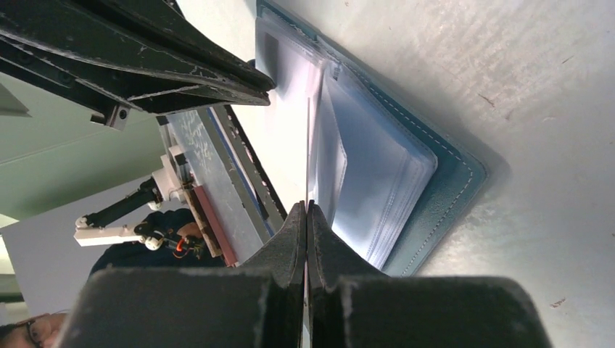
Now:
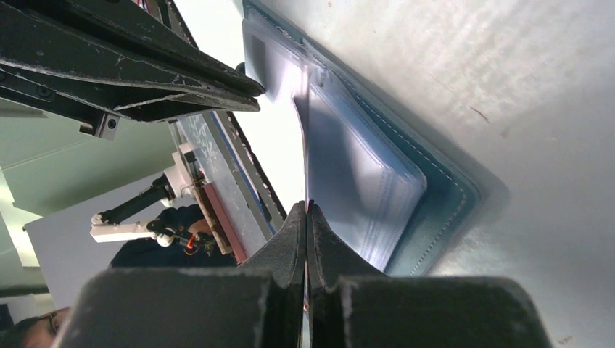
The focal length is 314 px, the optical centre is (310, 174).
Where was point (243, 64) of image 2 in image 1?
[253, 61]
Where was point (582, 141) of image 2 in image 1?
[576, 119]
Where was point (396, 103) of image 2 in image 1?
[407, 93]
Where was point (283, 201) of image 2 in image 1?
[282, 199]
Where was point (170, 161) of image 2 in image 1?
[157, 164]
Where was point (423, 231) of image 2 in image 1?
[431, 210]
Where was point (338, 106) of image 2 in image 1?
[352, 97]
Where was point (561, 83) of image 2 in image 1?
[559, 69]
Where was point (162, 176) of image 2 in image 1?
[150, 179]
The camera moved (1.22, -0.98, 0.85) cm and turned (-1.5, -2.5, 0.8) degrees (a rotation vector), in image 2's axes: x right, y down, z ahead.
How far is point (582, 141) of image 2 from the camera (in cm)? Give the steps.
Same point in image 1: (576, 119)
Lens distortion: small
With the camera's turn undone = (576, 119) rotated by (1.5, 2.5, -0.8) degrees = (601, 104)
Shift in y = 104 - 141 = -37 px
Pixels from centre = 104 - 174 = -70 px
Depth = (focal length * move down - pixels from centre * move ahead) / shift = (314 * (-0.98) - (-70) * 0.85) / (-37) = (-307.72 - (-59.5)) / (-37) = -248.22 / (-37) = 6.7 cm
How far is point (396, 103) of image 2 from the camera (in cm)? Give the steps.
Same point in image 1: (407, 93)
Lens distortion: small
With the camera's turn undone = (407, 93) rotated by (1.5, 2.5, -0.8) degrees = (422, 81)
Shift in x = 422 - 396 = 26 px
Pixels from centre = 422 - 310 = 112 px
Depth = (focal length * move right - pixels from centre * move ahead) / shift = (314 * 1.22 - 112 * 0.85) / 26 = (383.08 - 95.2) / 26 = 287.88 / 26 = 11.1 cm
